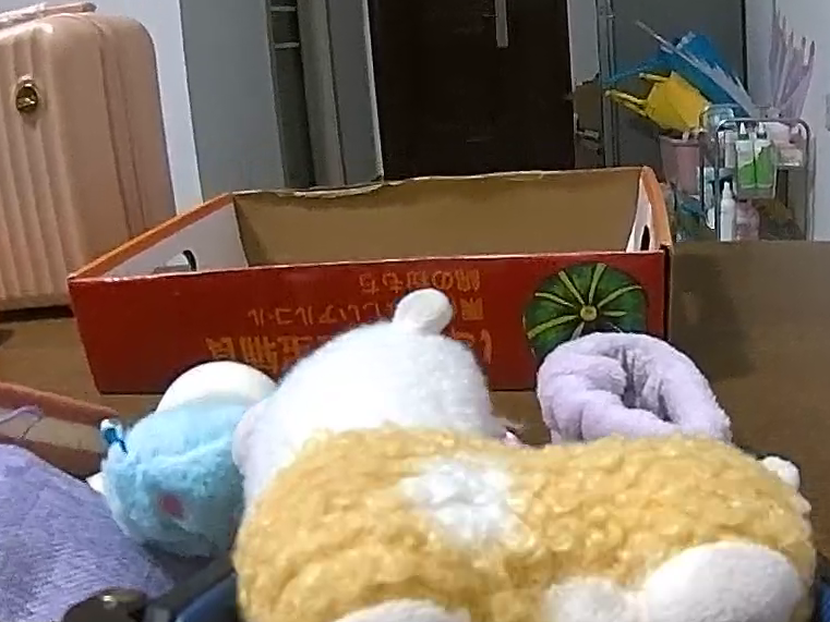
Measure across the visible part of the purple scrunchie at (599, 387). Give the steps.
True size ≈ 6.3 cm
Edge pixels: (537, 386), (710, 388)
Size in the image = sqrt((710 - 537)^2 + (388 - 386)^2) = 173 px
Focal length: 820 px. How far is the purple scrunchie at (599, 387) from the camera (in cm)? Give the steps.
Depth = focal length * true size / size in the image = 820 * 6.3 / 173 = 29.9 cm
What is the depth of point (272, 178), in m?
3.48
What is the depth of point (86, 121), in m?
0.54
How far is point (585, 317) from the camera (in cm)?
38.9
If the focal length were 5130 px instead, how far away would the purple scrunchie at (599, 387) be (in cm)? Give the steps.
Depth = focal length * true size / size in the image = 5130 * 6.3 / 173 = 186.8 cm
